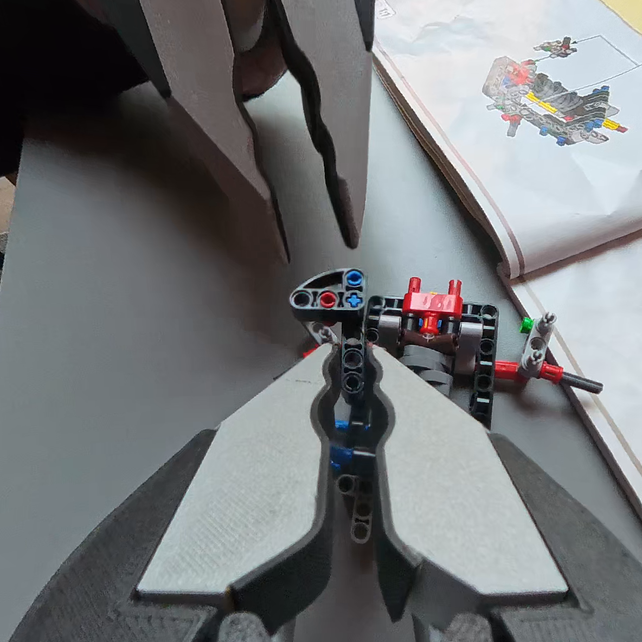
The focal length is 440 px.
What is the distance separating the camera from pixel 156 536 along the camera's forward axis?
2.71 inches

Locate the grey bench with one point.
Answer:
(114, 377)

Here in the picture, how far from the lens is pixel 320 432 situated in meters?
0.09

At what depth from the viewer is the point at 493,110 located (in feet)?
0.78

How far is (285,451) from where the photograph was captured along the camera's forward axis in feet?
0.29

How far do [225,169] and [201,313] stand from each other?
79 mm

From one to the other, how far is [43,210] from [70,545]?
192mm

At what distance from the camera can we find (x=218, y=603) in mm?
58

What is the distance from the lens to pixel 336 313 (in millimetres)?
138

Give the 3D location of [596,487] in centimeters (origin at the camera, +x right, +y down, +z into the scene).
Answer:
(10.5, 6.4, 15.1)

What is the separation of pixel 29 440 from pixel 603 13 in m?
0.38

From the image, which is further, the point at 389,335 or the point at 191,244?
the point at 191,244

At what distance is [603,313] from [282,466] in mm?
163

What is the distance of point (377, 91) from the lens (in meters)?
0.28

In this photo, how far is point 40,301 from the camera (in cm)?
24.6

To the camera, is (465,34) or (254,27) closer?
(254,27)

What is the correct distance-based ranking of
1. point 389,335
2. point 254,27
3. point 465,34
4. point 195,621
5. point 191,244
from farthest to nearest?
1. point 465,34
2. point 191,244
3. point 254,27
4. point 389,335
5. point 195,621

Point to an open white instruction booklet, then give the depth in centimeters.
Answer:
(621, 95), 22.9 centimeters

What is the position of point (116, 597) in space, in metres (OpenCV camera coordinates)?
(-0.029, 0.040, 0.059)
